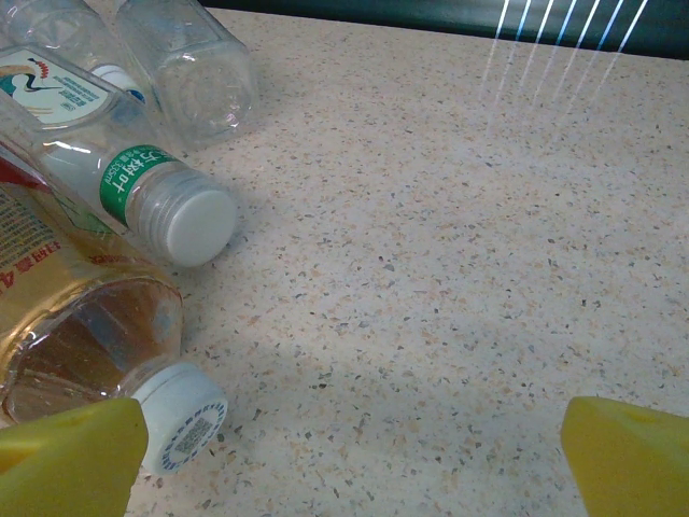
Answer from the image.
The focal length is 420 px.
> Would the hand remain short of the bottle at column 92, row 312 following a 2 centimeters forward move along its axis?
yep
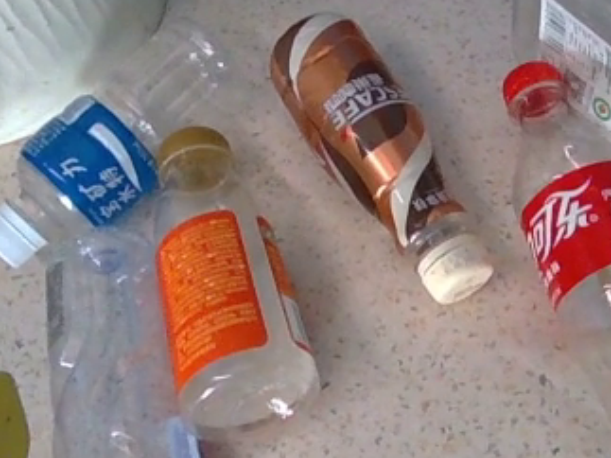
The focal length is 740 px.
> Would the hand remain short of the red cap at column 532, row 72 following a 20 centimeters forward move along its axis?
yep
